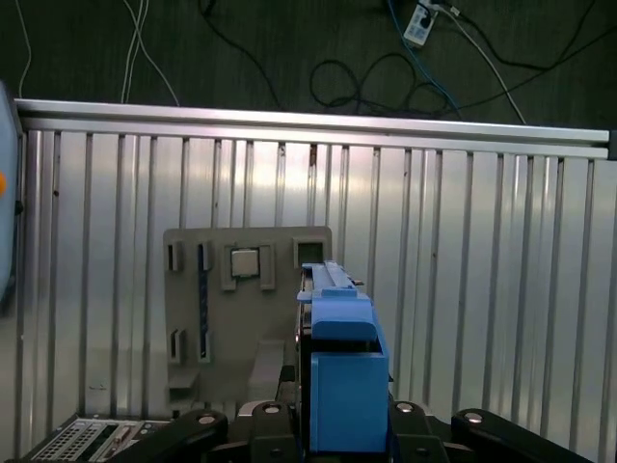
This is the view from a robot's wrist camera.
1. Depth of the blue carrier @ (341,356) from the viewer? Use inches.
Roughly 4.2in.
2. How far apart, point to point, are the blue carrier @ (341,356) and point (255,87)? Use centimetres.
Roughly 133.5cm.
